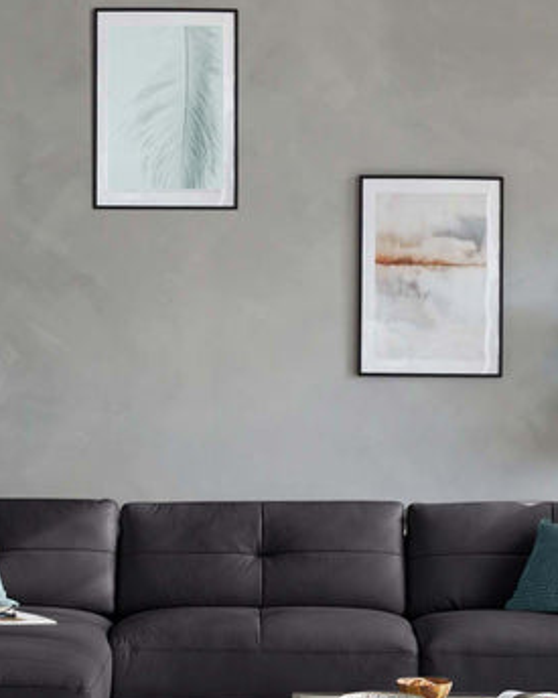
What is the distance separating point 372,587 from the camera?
226 inches

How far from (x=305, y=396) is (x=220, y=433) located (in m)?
0.37

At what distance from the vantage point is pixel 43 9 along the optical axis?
6.65m

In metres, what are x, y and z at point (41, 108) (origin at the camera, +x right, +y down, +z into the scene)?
(-0.93, -0.94, 6.65)

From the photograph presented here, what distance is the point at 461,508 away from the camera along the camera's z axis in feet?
19.2

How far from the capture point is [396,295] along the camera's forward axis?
6.68 m

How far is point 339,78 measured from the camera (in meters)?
6.69

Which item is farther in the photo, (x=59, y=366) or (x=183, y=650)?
(x=59, y=366)

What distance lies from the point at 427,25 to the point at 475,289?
1.05 meters

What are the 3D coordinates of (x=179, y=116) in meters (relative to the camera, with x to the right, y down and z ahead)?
(-0.39, -0.91, 6.66)

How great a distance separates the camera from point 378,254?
6682 millimetres

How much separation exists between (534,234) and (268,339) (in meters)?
1.13

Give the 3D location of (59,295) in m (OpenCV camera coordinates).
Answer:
(-0.86, -0.21, 6.64)

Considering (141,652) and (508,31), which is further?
(508,31)

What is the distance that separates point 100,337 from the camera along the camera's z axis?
21.8 feet

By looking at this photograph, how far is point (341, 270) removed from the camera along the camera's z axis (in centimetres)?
669

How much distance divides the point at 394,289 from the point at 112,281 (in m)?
1.11

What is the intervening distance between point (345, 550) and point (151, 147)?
73.5 inches

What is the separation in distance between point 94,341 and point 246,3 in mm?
1453

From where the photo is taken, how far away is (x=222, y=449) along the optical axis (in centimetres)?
668
